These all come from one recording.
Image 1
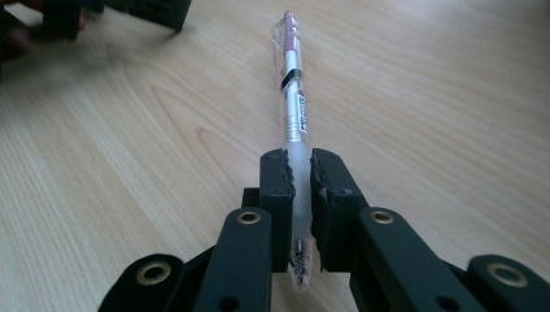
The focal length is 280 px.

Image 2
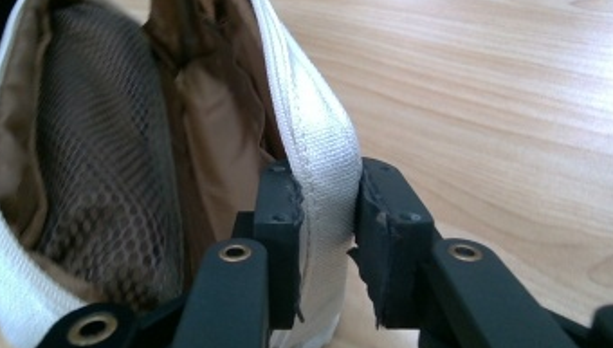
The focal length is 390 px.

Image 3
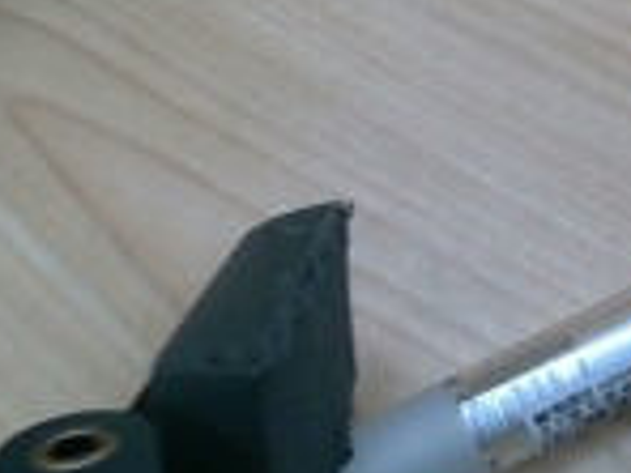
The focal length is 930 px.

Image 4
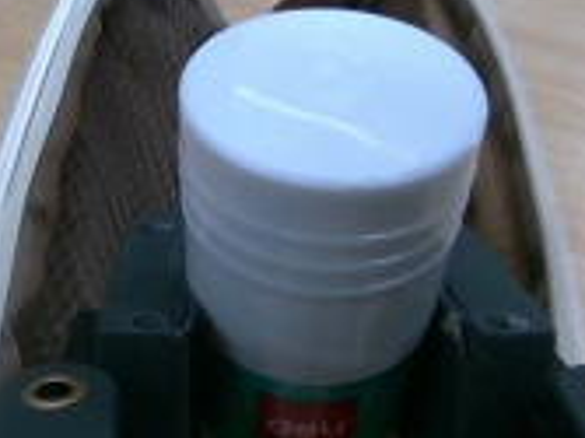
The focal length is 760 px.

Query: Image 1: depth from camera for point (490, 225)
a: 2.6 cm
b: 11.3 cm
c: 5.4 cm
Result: b
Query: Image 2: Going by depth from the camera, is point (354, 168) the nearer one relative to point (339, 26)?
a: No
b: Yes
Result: b
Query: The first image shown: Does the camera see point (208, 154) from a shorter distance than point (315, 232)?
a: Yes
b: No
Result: b
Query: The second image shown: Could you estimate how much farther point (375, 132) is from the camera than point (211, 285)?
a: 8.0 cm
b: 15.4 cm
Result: b
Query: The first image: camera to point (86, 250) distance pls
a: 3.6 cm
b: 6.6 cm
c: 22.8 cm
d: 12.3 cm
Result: d
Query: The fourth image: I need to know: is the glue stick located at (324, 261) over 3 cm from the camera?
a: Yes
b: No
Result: a
